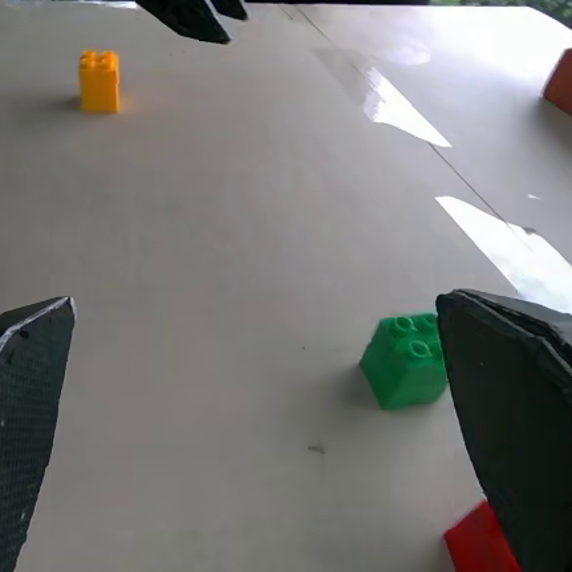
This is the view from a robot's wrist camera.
(1) Would you say the yellow cube at (98, 80) is wider than 1.2 centimeters? Yes or no?
Solution: Yes
(2) Determine the length of the yellow cube at (98, 80). Reply in plain English.
Solution: Probably 4.9 centimeters.
(3) The yellow cube at (98, 80) — depth? Reply in plain English.
Solution: About 41.8 centimeters from the camera.
(4) What's the range from the camera to the green cube at (406, 360)? Reply in plain English.
Solution: It's about 23.5 centimeters away.
